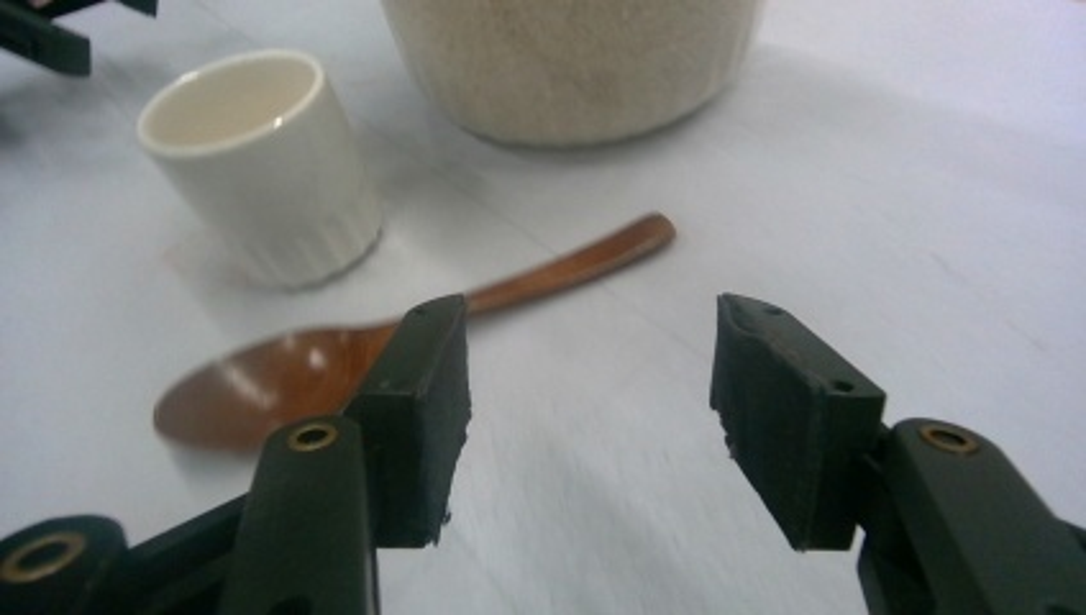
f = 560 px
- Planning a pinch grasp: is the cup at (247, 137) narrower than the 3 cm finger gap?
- no
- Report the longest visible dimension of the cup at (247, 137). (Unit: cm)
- 8.7 cm or so.
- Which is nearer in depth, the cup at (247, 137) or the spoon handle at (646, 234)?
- That would be the cup.
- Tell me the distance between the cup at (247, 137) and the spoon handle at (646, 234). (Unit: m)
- ~0.139 m
